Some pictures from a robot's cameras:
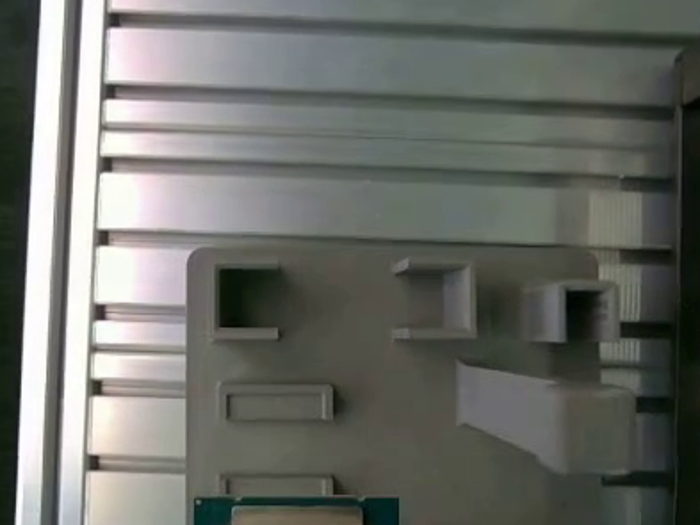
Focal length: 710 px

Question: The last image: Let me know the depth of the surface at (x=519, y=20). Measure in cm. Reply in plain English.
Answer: Around 40.1 centimeters.

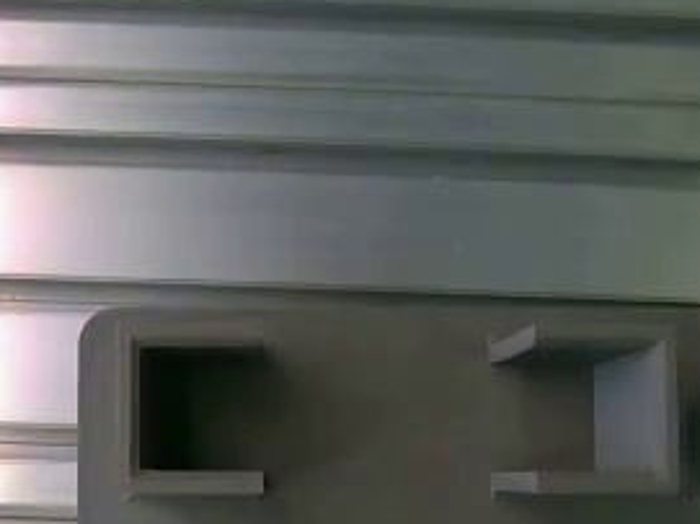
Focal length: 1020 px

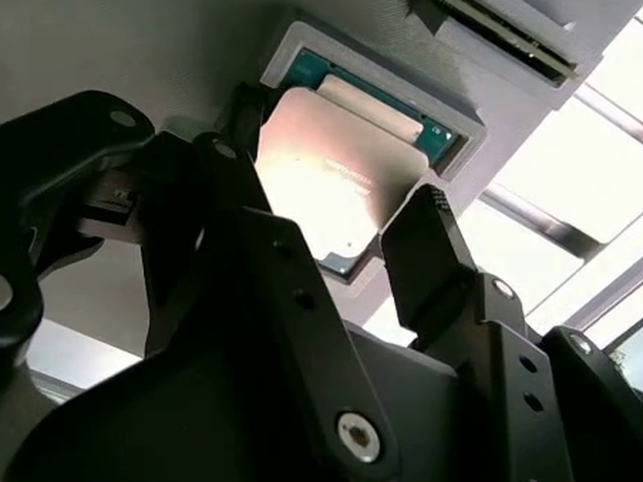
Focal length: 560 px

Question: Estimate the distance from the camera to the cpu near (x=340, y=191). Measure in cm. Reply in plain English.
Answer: Looks like 14.9 centimeters.

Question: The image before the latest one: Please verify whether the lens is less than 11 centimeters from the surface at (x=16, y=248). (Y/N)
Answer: N.

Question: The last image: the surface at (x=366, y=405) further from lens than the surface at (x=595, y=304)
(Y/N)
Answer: N.

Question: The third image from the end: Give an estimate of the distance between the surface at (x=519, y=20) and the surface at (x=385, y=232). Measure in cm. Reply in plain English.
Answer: Close to 13.8 centimeters.

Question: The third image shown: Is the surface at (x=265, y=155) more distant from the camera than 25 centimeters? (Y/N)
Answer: N.

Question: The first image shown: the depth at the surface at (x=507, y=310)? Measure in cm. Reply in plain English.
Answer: Close to 38.1 centimeters.

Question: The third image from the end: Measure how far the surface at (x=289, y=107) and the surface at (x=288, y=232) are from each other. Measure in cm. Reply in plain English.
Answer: Close to 6.8 centimeters.

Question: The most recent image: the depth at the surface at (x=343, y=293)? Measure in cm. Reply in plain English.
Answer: The surface at (x=343, y=293) sits about 17.3 centimeters away.

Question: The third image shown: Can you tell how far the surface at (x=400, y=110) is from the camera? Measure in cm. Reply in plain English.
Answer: Roughly 14.0 centimeters from the viewpoint.

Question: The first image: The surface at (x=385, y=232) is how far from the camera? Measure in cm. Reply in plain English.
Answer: Somewhere near 38.3 centimeters.

